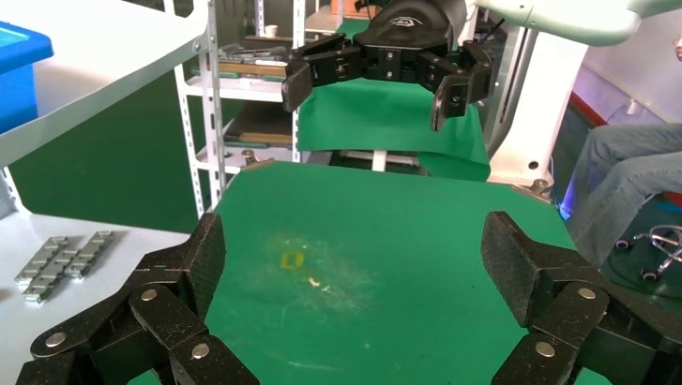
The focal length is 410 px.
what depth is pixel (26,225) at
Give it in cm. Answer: 70.0
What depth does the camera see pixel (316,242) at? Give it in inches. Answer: 23.4
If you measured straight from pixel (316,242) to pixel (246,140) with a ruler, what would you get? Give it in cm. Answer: 105.2
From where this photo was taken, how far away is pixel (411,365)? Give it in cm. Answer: 44.0
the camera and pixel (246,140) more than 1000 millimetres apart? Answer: Yep.
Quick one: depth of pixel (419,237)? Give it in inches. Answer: 24.5
